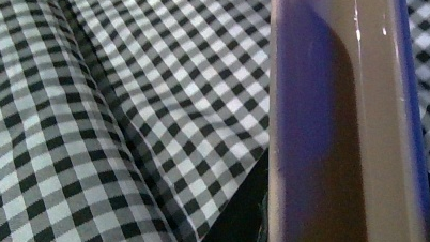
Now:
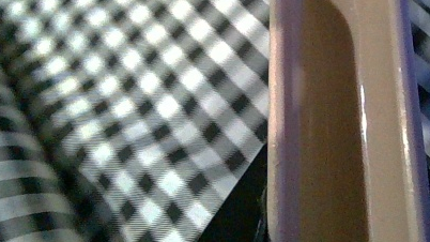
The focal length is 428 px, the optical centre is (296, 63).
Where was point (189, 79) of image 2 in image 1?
[207, 73]
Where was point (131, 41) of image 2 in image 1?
[171, 49]
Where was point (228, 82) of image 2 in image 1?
[231, 76]
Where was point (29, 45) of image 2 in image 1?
[100, 46]
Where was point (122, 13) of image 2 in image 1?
[167, 32]
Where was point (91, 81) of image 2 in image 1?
[142, 71]
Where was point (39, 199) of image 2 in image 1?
[112, 127]
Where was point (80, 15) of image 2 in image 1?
[138, 31]
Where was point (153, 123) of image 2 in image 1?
[180, 97]
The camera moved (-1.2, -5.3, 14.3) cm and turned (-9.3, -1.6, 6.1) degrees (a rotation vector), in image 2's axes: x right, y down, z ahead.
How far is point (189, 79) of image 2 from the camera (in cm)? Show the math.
Match in image 1: (207, 73)
Lens distortion: small
Without the rotation = (207, 73) rotated by (9.3, 1.6, -6.1) degrees = (217, 12)
Shift in y = 12 - 79 = -67 px
Pixels from centre = 12 - 63 = -51 px
Depth = (focal length * move down - pixels from centre * move ahead) / shift = (428 * (-5.3) - (-51) * 14.3) / (-67) = (-2268.4 - (-729.3)) / (-67) = -1539.1 / (-67) = 23.0 cm
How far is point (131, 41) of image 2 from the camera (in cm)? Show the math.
Match in image 1: (171, 49)
Lens distortion: small
Without the rotation = (171, 49) rotated by (9.3, 1.6, -6.1) degrees = (177, -8)
Shift in y = -8 - 41 = -49 px
Pixels from centre = -8 - 63 = -71 px
Depth = (focal length * move down - pixels from centre * move ahead) / shift = (428 * (-5.3) - (-71) * 14.3) / (-49) = (-2268.4 - (-1015.3)) / (-49) = -1253.1 / (-49) = 25.6 cm
